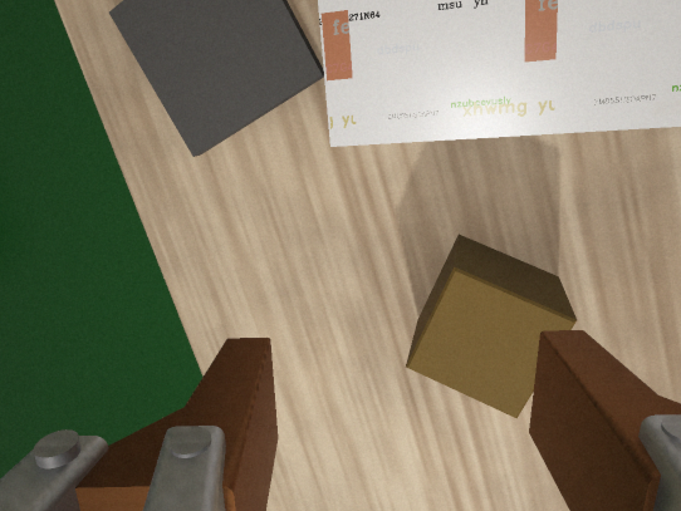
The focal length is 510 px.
distance camera pixel (9, 245)
No need to be exact. 44 in
Which is closest to the camera between the block at (488, 325) and the tile at (216, 40)? The block
Pixel (417, 220) vs pixel (573, 128): how much deeper into the scene is the first? No need to be exact. 2 in
quick check: pixel (70, 55) or pixel (584, 32) closer to cam? Pixel (584, 32)
Distance of pixel (235, 330) from the lens? No need to be exact. 10 in
Q: distance between the block at (488, 325) and the tile at (216, 40)? No need to be exact. 6 in
I'd like the distance from the camera to pixel (231, 229). No need to be exact. 10 in
